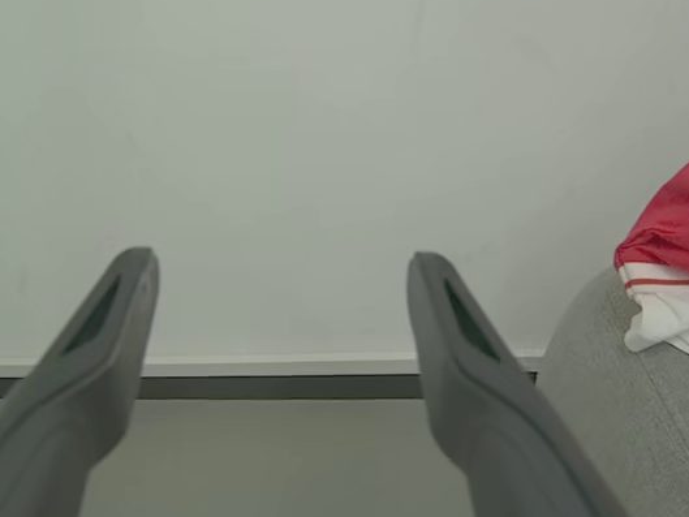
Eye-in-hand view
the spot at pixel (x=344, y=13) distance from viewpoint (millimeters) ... 612
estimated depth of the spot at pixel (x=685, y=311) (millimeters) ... 367
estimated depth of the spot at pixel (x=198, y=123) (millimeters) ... 677
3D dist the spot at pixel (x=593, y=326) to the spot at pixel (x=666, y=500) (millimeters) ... 138
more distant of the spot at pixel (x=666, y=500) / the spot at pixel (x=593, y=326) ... spot at pixel (x=593, y=326)
